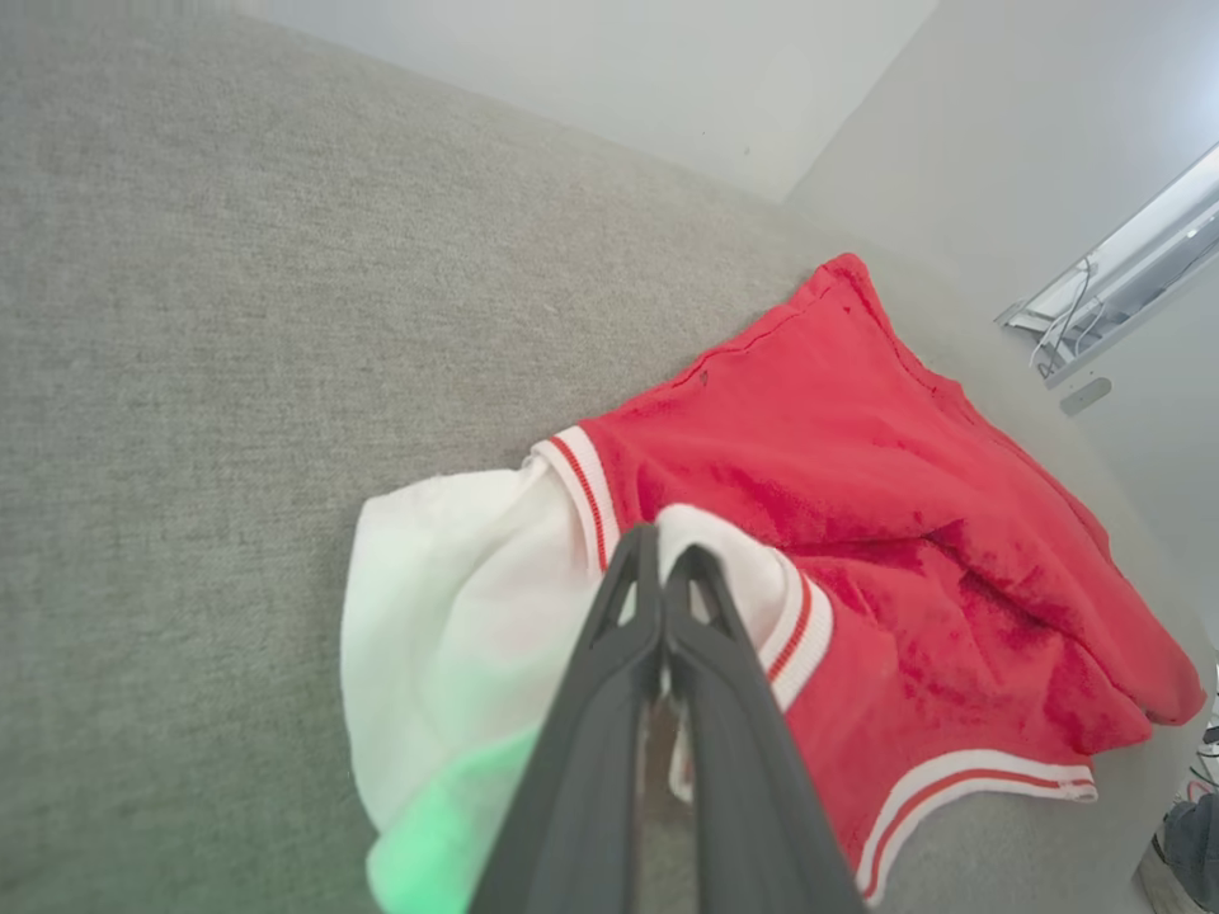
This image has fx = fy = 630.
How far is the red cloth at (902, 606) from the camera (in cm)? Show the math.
Actual span ≈ 22.4 cm
Opposite edges: (703, 356), (1052, 795)
Span in pixels = √((1052 - 703)² + (795 - 356)²) = 561 px
Distance = focal length × actual span / span in pixels = 630 × 22.4 / 561 = 25.2 cm
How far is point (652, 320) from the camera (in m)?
0.258
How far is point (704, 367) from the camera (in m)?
0.245
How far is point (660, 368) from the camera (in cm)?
24.2
